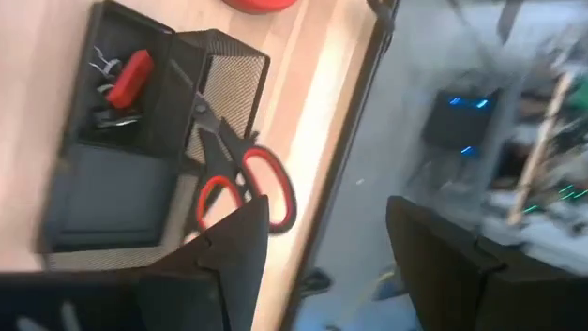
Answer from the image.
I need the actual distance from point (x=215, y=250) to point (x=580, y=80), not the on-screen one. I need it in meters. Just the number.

3.298

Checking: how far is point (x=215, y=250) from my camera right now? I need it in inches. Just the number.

2.6

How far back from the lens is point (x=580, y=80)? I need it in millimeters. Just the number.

2359

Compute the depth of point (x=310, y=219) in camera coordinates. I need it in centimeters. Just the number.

50.6

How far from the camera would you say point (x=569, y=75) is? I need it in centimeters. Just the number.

223.1

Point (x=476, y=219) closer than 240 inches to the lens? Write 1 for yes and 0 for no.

1

